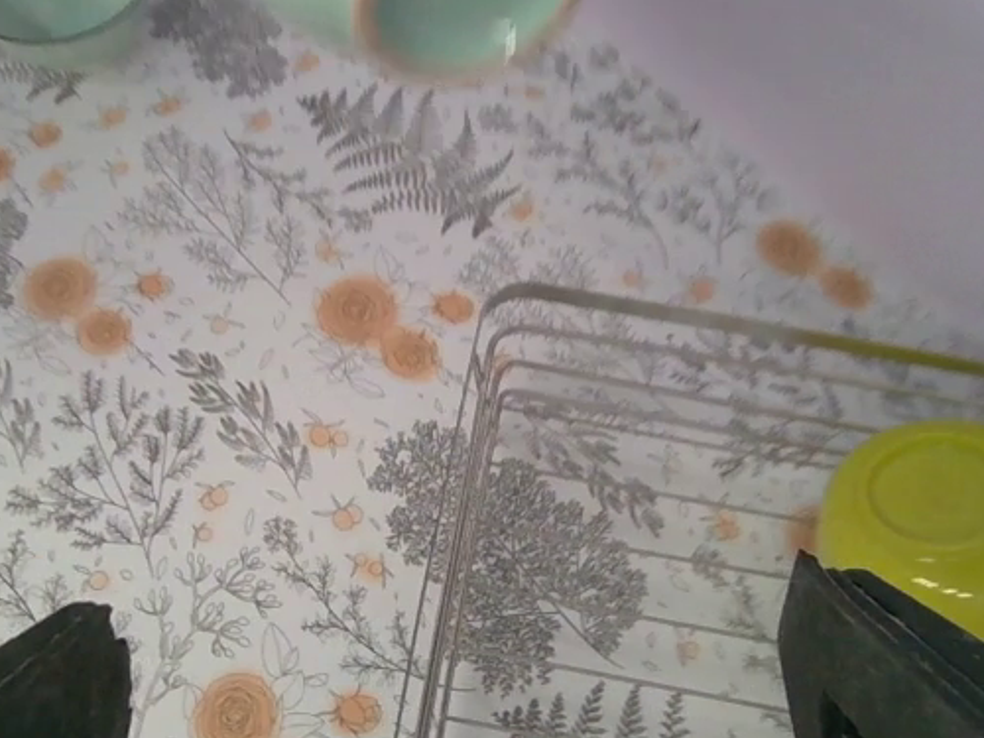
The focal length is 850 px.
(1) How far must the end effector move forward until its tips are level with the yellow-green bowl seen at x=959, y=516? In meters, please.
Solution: 0.207 m
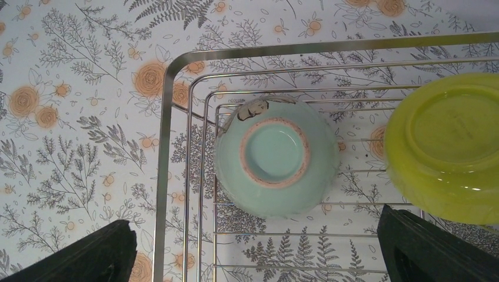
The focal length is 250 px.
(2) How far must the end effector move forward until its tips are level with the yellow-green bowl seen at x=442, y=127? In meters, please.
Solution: 0.090 m
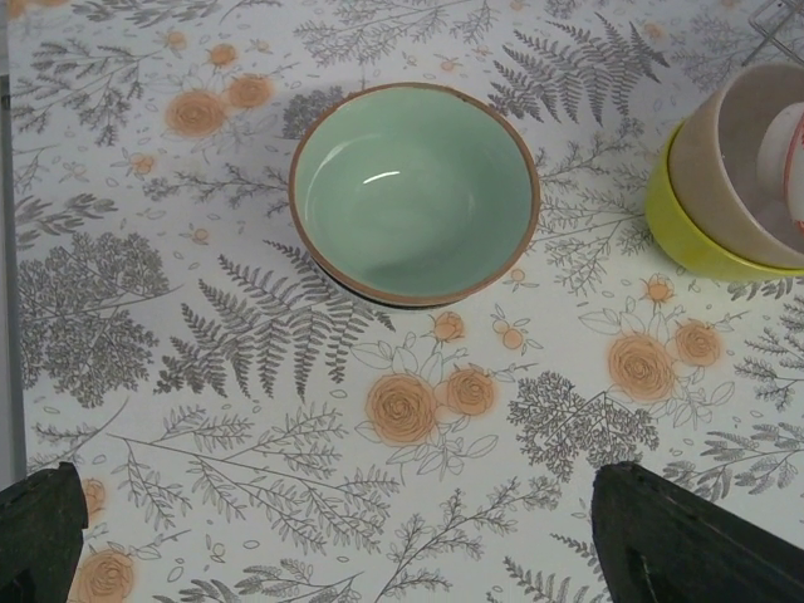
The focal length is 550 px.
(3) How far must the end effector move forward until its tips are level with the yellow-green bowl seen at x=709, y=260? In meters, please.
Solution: 0.216 m
